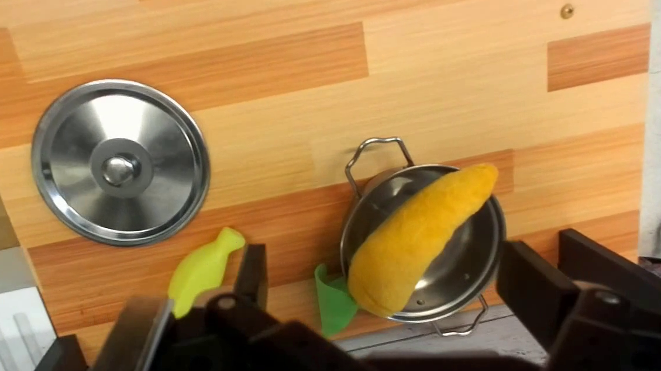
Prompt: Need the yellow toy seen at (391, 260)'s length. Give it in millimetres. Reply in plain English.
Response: In real life, the yellow toy seen at (391, 260) is about 106 mm long.

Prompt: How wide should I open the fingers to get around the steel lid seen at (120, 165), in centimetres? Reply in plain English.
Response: The width across the steel lid seen at (120, 165) works out to 10.0 cm.

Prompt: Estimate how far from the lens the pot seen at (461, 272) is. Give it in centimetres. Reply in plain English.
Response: The estimated depth of the pot seen at (461, 272) from the camera is 29.9 cm.

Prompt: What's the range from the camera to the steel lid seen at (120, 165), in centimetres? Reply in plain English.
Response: The estimated depth of the steel lid seen at (120, 165) from the camera is 25.1 cm.

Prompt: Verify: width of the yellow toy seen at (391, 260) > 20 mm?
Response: Yes

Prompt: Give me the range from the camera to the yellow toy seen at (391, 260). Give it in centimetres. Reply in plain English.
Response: The camera sees the yellow toy seen at (391, 260) at a depth of 25.1 cm.

